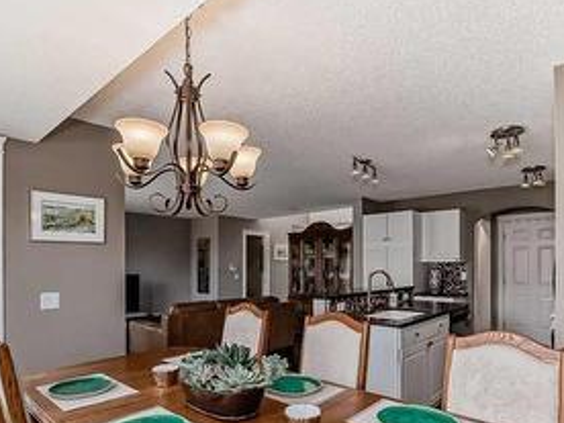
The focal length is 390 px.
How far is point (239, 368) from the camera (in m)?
1.310
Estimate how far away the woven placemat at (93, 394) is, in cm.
150.7
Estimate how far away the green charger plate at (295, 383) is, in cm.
161.3
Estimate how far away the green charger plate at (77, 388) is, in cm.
159.8
